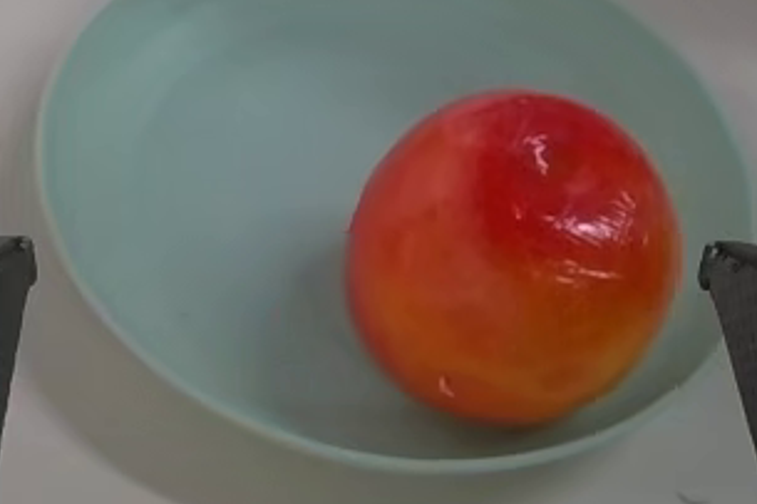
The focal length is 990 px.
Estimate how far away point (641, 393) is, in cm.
23.0
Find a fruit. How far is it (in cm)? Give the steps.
Position in the image: (510, 256)
Edge pixels: (393, 377), (631, 138)
Size in pixels = √((631 - 393)² + (377 - 138)²) = 337 px
Actual size ≈ 7.4 cm
Distance = focal length · actual size / size in pixels = 990 · 7.4 / 337 = 21.7 cm
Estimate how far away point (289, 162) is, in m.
0.28
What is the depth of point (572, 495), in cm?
22.3
